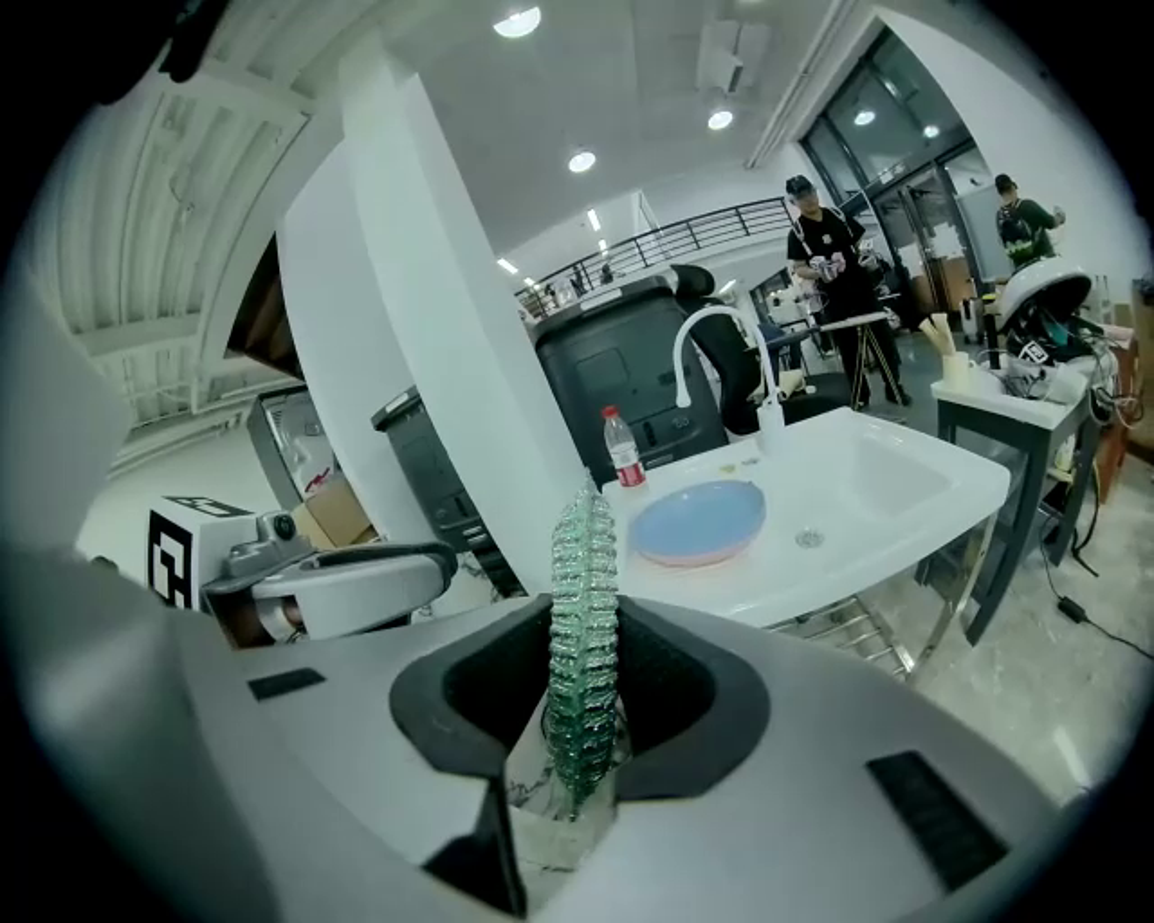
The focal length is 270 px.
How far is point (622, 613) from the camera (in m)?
0.079
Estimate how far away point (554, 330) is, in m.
0.831
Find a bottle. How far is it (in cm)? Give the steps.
Location: (619, 440)
Endpoints: (607, 406), (635, 486)
Size in pixels = √((635 - 607)² + (486 - 406)²) = 85 px
Actual size ≈ 19.6 cm
Depth = focal length · actual size / size in pixels = 270 · 19.6 / 85 = 62.3 cm
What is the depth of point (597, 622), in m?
0.077
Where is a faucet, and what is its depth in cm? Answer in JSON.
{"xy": [770, 420], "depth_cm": 53.4}
